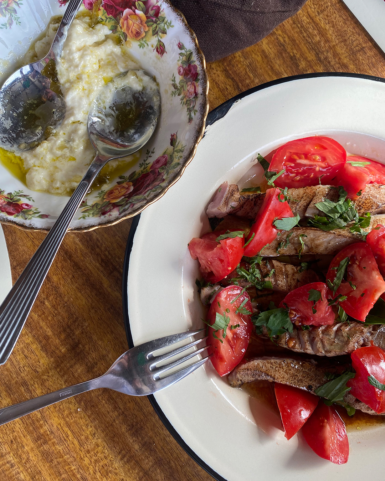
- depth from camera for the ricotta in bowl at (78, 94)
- about 29.0 centimeters
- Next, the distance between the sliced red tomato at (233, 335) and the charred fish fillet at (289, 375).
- about 4.6 centimeters
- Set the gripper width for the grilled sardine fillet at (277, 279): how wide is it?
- about 2.0 centimeters
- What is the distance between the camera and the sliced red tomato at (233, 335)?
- about 34.0 centimeters
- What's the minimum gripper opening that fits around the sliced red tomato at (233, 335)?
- about 2.7 centimeters
